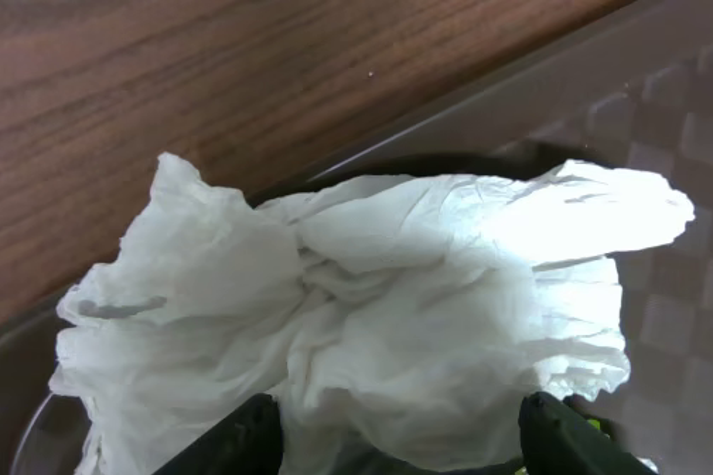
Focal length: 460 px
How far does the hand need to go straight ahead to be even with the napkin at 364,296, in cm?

Looks like 1.7cm.

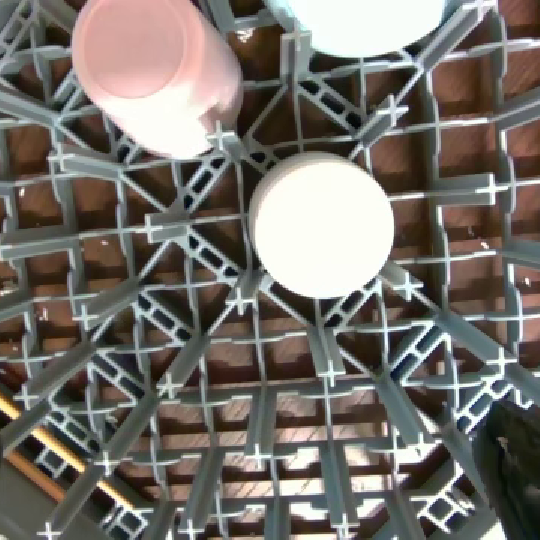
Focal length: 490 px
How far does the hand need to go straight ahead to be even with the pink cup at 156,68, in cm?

Looks like 13.7cm.

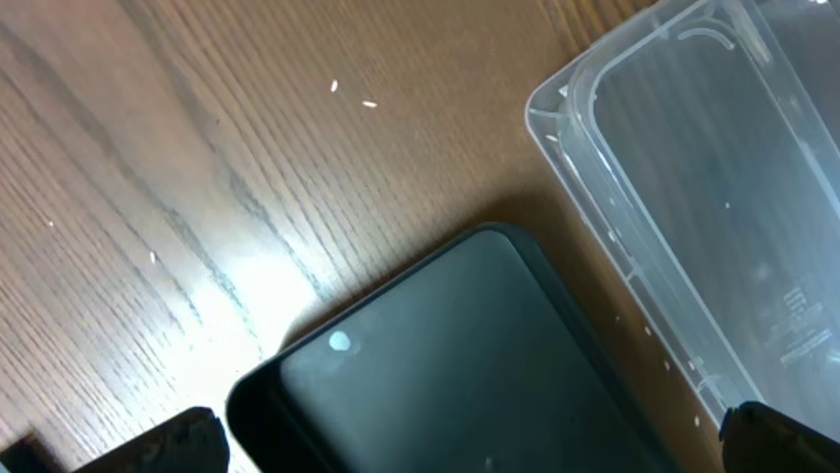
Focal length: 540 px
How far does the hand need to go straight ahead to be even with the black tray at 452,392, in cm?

Looks like 18.2cm.

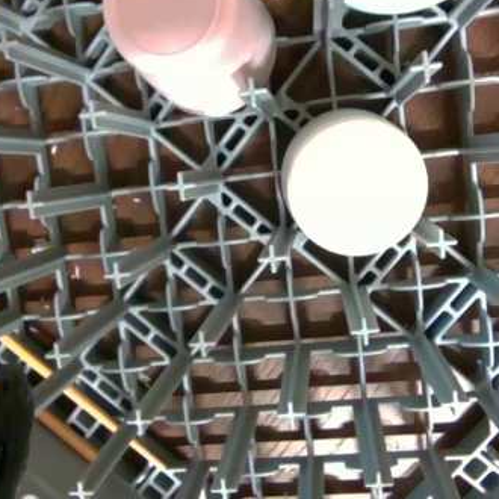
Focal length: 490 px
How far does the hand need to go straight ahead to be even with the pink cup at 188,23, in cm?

Looks like 13.7cm.

